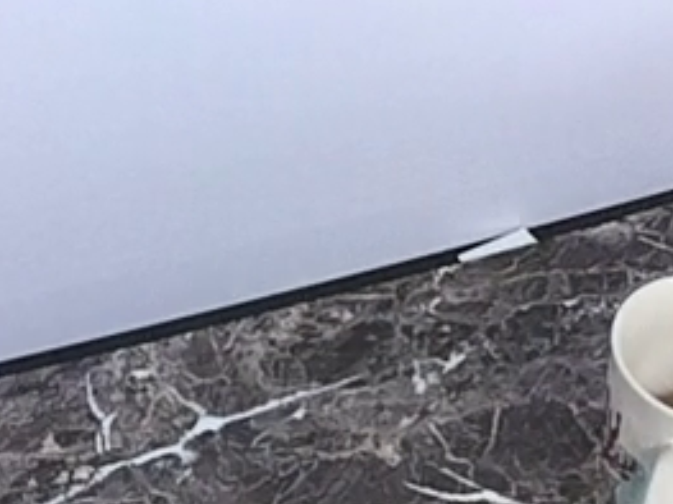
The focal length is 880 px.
the spot at x=72, y=211 observed depth	562 mm
camera range to the spot at x=507, y=129	616 mm
camera-to-spot at x=142, y=72 distance	517 mm
distance camera to the spot at x=21, y=218	554 mm
the spot at x=75, y=497 camera depth	503 mm
